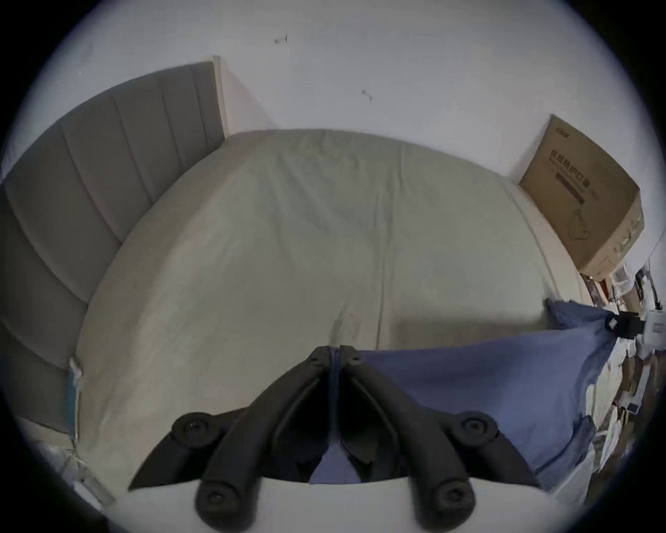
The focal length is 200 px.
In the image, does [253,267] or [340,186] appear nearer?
[253,267]

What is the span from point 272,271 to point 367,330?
0.483ft

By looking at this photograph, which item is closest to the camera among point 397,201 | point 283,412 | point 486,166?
point 283,412

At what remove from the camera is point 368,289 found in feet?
0.850

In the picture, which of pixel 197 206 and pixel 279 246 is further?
pixel 197 206

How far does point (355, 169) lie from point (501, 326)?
46.1 cm

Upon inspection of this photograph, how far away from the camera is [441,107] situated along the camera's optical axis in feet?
1.775

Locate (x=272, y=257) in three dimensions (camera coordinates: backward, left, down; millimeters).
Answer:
(-279, 89, -15)

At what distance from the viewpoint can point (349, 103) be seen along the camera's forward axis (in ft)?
1.940

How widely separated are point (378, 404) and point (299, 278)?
213 millimetres

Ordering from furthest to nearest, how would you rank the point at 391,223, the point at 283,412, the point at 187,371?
1. the point at 391,223
2. the point at 187,371
3. the point at 283,412

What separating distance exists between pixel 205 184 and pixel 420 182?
55.1 cm

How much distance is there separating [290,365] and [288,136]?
28.38 inches

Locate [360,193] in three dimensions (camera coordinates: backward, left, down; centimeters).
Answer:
(-39.0, -5.7, -15.3)

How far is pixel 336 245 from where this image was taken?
30.0 centimetres

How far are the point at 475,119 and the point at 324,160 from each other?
72.2 centimetres

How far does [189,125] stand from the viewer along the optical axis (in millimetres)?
409

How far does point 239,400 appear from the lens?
0.543ft

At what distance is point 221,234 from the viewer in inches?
11.86

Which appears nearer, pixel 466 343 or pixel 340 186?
pixel 466 343

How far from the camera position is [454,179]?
0.507 metres

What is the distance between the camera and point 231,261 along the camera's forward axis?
0.270m

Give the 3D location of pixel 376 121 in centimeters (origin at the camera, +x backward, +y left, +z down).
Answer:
(-64.0, -17.2, -58.7)
